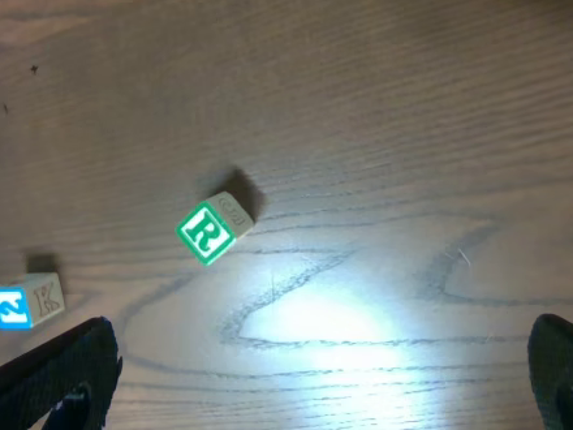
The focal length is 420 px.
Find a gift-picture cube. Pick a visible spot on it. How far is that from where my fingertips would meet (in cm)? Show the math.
Where the fingertips would meet: pixel (315, 348), depth ≈ 9.5 cm
Gift-picture cube: pixel (26, 301), depth ≈ 28.5 cm
Forward = object depth - fingertip depth = 28.5 - 9.5 = 19.0 cm
Right of the fingertips ≈ -19.7 cm
Down from the fingertips ≈ 3.9 cm
Straight-line distance = √(forward² + right² + down²) = √(19.0² + (-19.7)² + 3.9²) = 27.6 cm
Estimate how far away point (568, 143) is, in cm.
22.4
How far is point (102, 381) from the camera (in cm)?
9.0
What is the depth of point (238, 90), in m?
0.258
